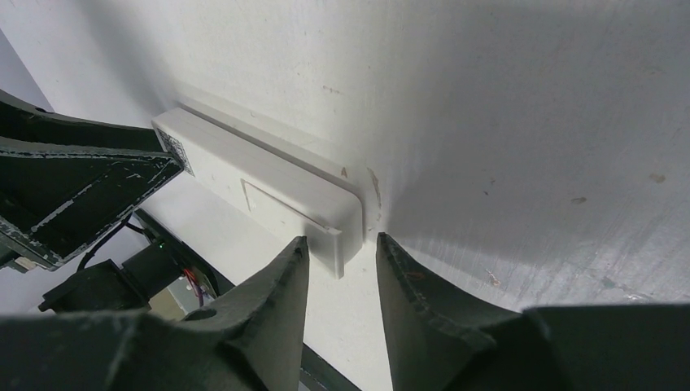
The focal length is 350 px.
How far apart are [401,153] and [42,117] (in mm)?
229

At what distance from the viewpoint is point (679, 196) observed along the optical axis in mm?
77

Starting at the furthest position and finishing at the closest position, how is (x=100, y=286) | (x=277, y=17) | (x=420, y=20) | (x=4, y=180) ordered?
(x=100, y=286) → (x=4, y=180) → (x=277, y=17) → (x=420, y=20)

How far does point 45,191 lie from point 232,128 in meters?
0.102

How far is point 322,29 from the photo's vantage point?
0.384 ft

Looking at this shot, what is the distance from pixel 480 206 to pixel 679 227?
47 mm

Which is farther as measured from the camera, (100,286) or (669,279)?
(100,286)

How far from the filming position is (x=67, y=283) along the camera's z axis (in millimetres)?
438

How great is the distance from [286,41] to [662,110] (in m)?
0.113

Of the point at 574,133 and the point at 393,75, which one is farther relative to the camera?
the point at 393,75

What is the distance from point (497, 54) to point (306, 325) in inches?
10.53

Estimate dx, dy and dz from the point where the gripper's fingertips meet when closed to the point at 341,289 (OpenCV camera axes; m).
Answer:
(-0.001, 0.038, 0.067)

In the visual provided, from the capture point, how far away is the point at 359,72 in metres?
0.116

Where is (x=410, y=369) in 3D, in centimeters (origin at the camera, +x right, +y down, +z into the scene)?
(1.4, 3.5, 7.3)

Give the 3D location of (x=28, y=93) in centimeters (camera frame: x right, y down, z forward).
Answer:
(-49.4, -16.4, 54.3)

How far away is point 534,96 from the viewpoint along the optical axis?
85 mm

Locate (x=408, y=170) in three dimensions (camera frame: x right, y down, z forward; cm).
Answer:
(2.3, -1.0, 12.6)

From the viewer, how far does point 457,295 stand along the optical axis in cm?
8.3

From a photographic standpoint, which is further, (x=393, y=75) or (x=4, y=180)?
(x=4, y=180)

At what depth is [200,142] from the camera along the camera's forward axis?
0.186 m

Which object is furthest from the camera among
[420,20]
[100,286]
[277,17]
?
[100,286]

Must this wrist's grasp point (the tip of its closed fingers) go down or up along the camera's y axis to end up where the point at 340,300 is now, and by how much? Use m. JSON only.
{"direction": "down", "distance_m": 0.048}

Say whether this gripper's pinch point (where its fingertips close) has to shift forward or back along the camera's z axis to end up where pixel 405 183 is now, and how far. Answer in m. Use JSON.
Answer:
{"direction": "back", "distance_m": 0.019}

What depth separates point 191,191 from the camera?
30.8 centimetres

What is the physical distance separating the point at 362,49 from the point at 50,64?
473mm

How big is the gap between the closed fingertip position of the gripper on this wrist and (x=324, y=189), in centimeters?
2.3

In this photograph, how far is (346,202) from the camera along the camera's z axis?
14.5 cm
